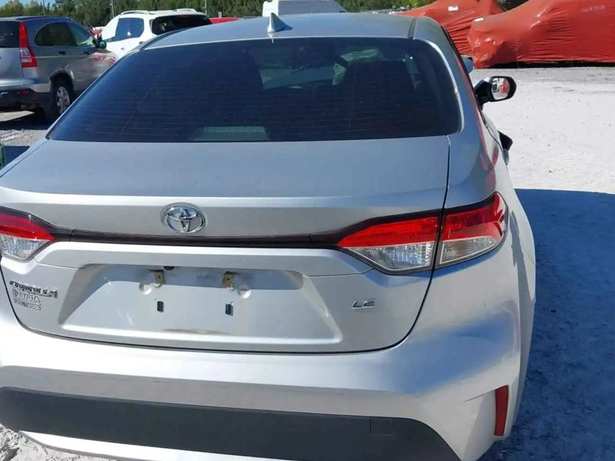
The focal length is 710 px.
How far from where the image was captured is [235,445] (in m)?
2.10

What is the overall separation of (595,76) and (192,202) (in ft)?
63.7

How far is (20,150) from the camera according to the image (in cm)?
922

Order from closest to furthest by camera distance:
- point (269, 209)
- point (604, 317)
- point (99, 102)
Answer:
point (269, 209) → point (99, 102) → point (604, 317)

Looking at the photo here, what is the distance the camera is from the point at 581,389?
330cm

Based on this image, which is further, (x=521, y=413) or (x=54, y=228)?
(x=521, y=413)

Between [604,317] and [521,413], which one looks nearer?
[521,413]

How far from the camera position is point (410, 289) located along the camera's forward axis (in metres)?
1.98

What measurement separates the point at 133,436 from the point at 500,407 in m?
1.14

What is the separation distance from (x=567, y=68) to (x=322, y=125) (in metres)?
21.2

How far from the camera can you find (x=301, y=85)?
2752 millimetres

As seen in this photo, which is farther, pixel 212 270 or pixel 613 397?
pixel 613 397

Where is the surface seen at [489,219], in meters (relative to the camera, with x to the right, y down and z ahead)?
(0.53, -0.03, 2.12)

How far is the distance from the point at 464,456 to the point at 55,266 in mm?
1359

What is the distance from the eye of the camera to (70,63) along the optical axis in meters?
11.7

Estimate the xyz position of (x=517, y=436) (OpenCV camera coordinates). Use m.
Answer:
(0.86, 0.84, 2.95)

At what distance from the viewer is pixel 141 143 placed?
241 centimetres

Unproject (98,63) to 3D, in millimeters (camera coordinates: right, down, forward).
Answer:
(-3853, -3085, 12822)

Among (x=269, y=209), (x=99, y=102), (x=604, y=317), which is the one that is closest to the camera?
(x=269, y=209)

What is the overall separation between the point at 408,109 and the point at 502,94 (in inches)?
92.1

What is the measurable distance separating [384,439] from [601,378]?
1.78 metres

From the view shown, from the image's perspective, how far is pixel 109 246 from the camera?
204cm

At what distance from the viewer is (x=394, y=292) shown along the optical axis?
77.4 inches
